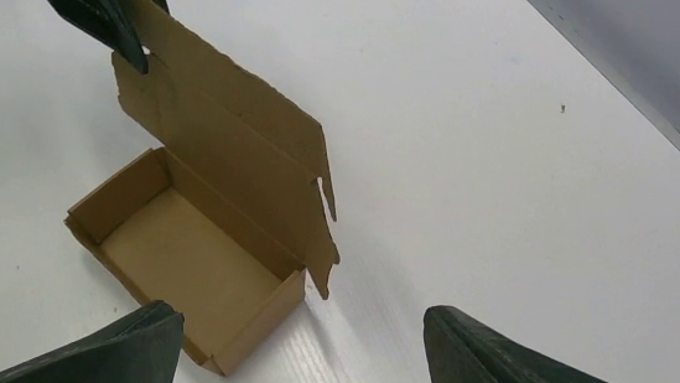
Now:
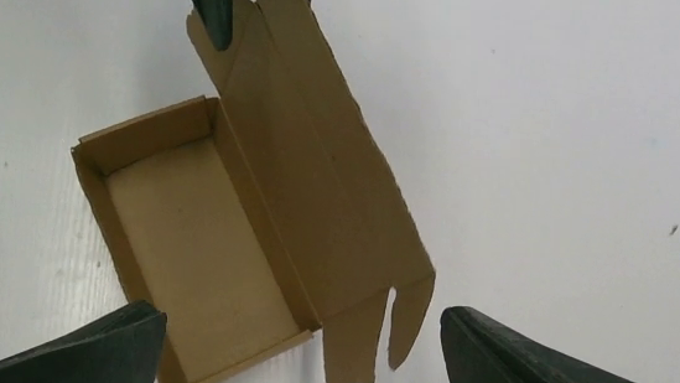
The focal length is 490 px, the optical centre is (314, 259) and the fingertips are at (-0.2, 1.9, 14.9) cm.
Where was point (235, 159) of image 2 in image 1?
[194, 186]
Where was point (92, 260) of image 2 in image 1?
[109, 309]
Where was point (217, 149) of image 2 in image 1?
[179, 192]
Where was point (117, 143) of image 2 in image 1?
[98, 208]
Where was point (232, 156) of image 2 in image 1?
[193, 189]
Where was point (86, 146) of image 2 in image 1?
[74, 216]
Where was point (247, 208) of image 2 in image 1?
[218, 222]
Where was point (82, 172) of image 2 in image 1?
[79, 239]
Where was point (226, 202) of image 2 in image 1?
[201, 226]
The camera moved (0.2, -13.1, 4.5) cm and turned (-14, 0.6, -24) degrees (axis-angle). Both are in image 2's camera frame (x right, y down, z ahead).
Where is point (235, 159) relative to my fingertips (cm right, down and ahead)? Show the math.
In image 1: (194, 186)
Lens distortion: small
Without the rotation = (194, 186) rotated by (14, -0.6, 24) degrees = (248, 11)
Shift in y = 11 − 159 = -148 px
Pixels from centre = 11 − 259 = -248 px
Depth = (focal length × move down − pixels from centre × move ahead) ÷ shift = (490 × (-13.1) − (-248) × 4.5) ÷ (-148) = (-6419 − (-1116)) ÷ (-148) = -5303 ÷ (-148) = 35.8 cm
Right of the camera = (x − centre x) × depth ÷ focal length = (235 − 314) × 35.8 ÷ 490 = -5.8 cm
Down from the camera = (y − centre y) × depth ÷ focal length = (159 − 259) × 35.8 ÷ 490 = -7.3 cm
From the fingertips = (right, down, depth) − fingertips = (-5.8, -7.3, 35.8) − (-0.2, 1.9, 14.9) = (-5.6, -9.2, 20.9) cm
Is that point where the fingertips would close? no
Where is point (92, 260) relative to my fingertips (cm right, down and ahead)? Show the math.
In image 1: (109, 309)
Lens distortion: small
Without the rotation = (109, 309) rotated by (14, -0.6, 24) degrees = (120, 100)
Shift in y = 100 − 260 = -160 px
Pixels from centre = 100 − 259 = -159 px
Depth = (focal length × move down − pixels from centre × move ahead) ÷ shift = (490 × (-13.1) − (-159) × 4.5) ÷ (-160) = (-6419 − (-715.5)) ÷ (-160) = -5703.5 ÷ (-160) = 35.6 cm
Right of the camera ≈ -16.3 cm
Down from the camera ≈ 0.1 cm
From the fingertips = (right, down, depth) − fingertips = (-16.3, 0.1, 35.6) − (-0.2, 1.9, 14.9) = (-16.1, -1.8, 20.7) cm
Is that point where the fingertips would close? no
